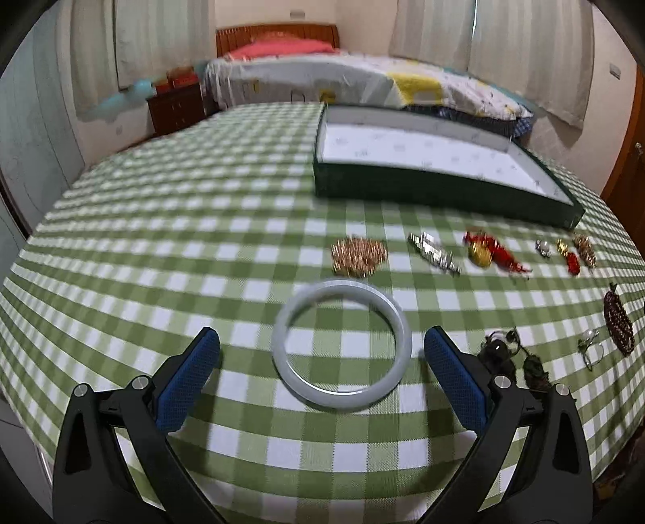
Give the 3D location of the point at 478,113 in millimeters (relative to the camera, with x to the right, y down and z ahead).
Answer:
(602, -572, 701)

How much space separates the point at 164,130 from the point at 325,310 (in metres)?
2.186

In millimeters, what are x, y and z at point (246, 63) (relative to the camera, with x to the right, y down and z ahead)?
(-432, -1099, 1020)

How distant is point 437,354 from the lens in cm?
9.6

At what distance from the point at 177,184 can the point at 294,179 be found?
0.433ft

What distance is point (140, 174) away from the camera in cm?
25.4

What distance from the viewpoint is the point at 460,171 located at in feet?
0.822

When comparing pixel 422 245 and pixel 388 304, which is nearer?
pixel 388 304

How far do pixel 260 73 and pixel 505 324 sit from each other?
126.9 centimetres

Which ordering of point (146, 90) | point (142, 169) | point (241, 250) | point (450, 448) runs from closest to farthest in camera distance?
point (450, 448)
point (241, 250)
point (142, 169)
point (146, 90)

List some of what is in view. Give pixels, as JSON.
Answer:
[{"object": "pale bangle", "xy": [342, 346]}]

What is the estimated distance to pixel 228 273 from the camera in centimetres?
14.9

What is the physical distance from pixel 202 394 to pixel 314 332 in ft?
0.219

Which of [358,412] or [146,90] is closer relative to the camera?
[358,412]

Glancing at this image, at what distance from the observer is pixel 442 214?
0.193 m

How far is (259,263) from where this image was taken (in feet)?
0.509

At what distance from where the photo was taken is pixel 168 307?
13.1 cm

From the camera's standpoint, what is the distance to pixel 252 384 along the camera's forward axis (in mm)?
105
